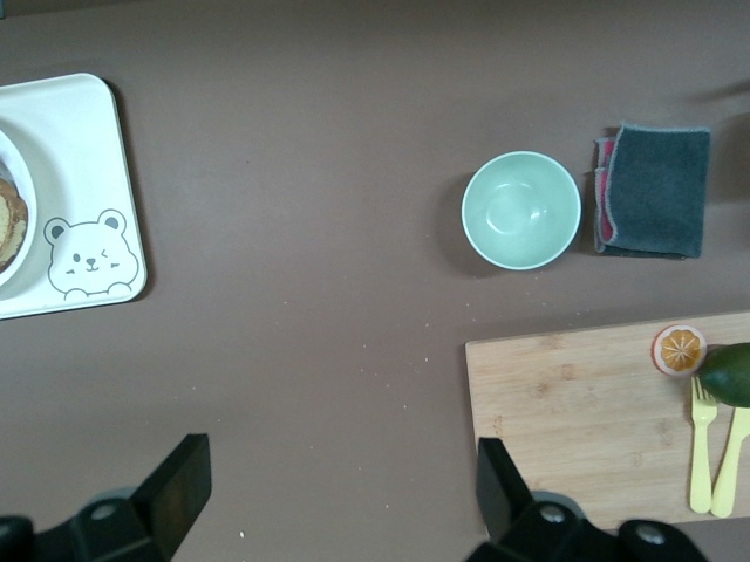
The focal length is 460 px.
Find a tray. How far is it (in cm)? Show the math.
Location: (84, 262)
Edges: (44, 79), (75, 308)
Apparent size = √((75 - 44)² + (308 - 79)²) = 231 px
True size ≈ 27.2 cm
Distance = focal length · true size / apparent size = 460 · 27.2 / 231 = 54.2 cm
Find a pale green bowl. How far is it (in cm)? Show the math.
Location: (522, 199)
Edges: (462, 210), (580, 210)
Apparent size = 580 - 462 = 118 px
True size ≈ 11.9 cm
Distance = focal length · true size / apparent size = 460 · 11.9 / 118 = 46.4 cm
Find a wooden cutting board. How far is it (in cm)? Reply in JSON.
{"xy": [592, 424], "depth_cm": 51.7}
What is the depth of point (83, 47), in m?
0.528
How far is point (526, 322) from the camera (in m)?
0.525
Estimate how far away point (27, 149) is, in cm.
53.2
